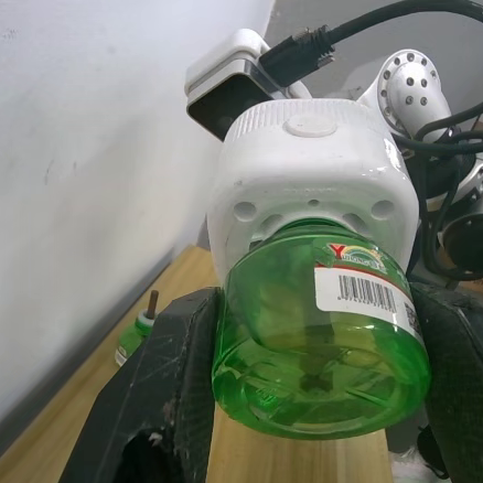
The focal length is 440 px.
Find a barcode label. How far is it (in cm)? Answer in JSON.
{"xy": [342, 291], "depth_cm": 7.4}
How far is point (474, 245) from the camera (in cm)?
33.4
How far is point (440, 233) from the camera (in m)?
0.340
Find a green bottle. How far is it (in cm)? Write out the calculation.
Pixel: (320, 358)
Edge pixels: (217, 329), (418, 329)
Apparent size = 418 - 217 = 201 px
True size ≈ 3.6 cm
Distance = focal length × true size / apparent size = 440 × 3.6 / 201 = 7.9 cm
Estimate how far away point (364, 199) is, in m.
0.097
